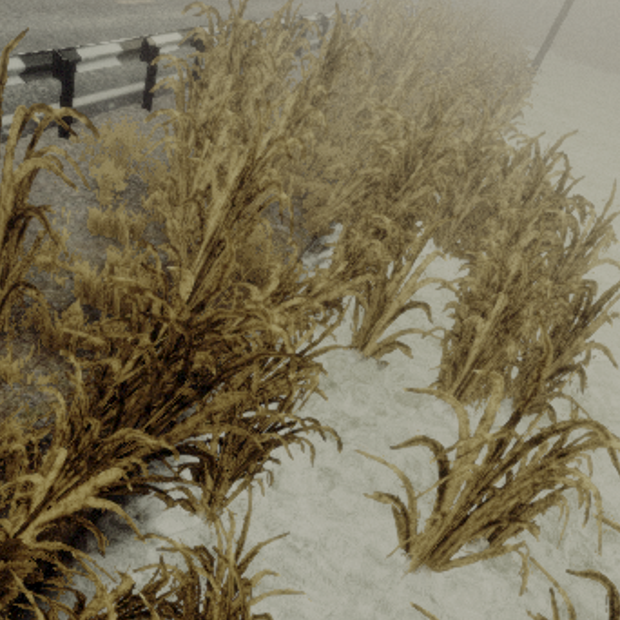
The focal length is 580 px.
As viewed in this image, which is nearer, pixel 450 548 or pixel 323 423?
pixel 450 548

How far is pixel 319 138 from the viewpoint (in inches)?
368

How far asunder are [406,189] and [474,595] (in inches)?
155

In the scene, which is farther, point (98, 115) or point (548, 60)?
point (548, 60)

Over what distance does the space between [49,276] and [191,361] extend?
2.63 meters

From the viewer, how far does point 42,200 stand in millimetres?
5550

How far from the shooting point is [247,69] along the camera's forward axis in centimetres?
625

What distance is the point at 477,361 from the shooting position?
5.12 m

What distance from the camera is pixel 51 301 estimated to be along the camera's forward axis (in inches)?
171

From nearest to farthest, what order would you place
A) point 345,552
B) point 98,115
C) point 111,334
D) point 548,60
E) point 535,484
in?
point 111,334 → point 535,484 → point 345,552 → point 98,115 → point 548,60

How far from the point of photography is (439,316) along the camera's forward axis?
7.17m

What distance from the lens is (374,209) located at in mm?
6500

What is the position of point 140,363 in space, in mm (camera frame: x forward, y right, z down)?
(2830, -861, 271)

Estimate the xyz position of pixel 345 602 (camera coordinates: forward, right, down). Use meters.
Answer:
(3.66, 0.20, 1.85)

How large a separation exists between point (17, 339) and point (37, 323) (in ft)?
0.75

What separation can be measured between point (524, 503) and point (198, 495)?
210 cm

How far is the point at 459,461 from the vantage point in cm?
337

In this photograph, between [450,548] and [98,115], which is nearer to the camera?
[450,548]

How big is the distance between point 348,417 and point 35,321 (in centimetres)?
271

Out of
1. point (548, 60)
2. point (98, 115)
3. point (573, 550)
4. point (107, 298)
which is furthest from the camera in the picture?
point (548, 60)

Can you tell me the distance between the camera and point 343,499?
14.2 feet

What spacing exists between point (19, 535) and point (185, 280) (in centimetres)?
151

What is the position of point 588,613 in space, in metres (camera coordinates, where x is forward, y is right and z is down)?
(4.27, 1.92, 2.13)
